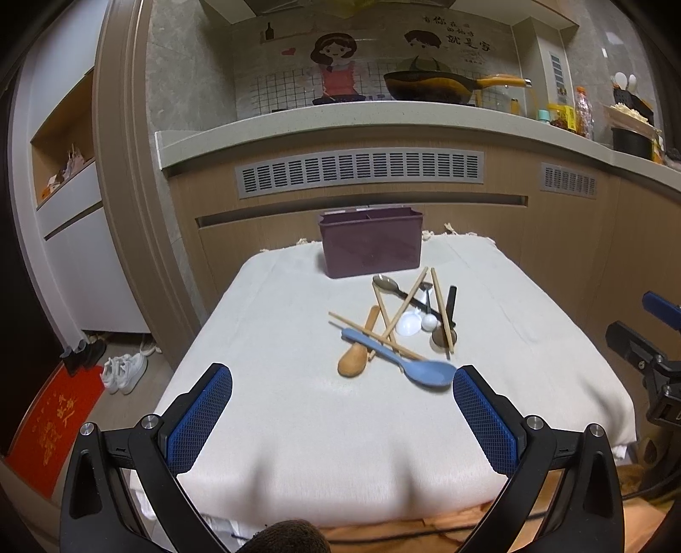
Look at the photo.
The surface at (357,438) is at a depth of 21 centimeters.
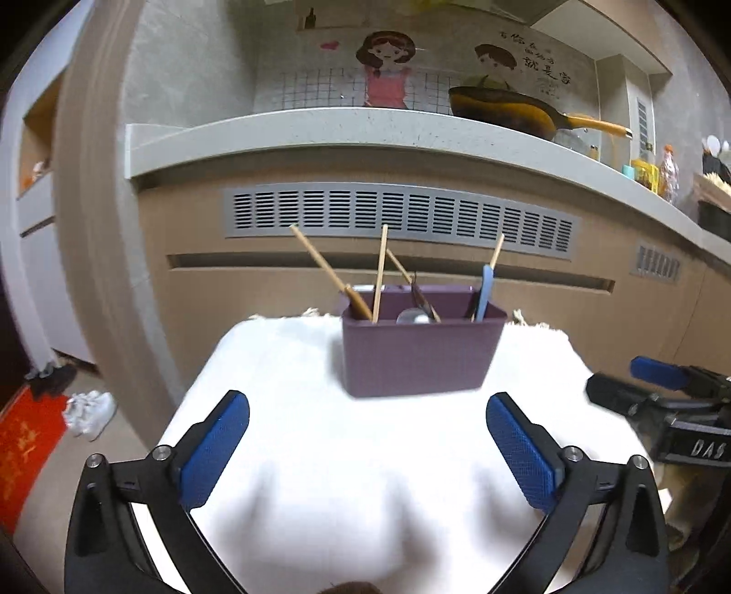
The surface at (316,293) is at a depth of 44 centimeters.
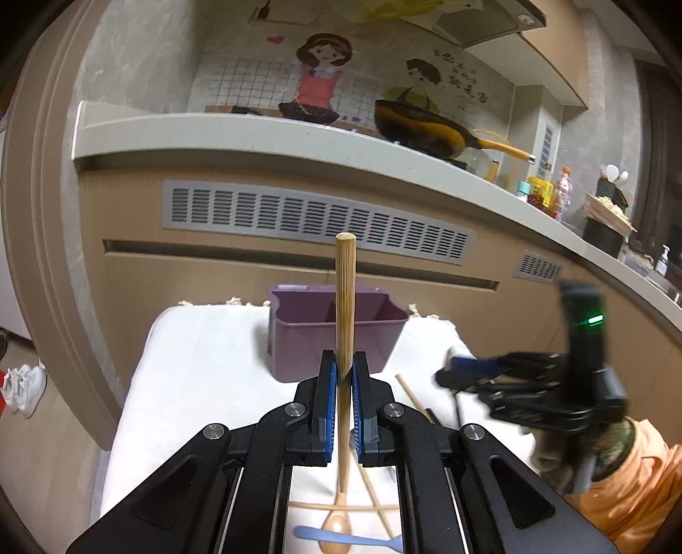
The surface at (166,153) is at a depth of 30 centimeters.
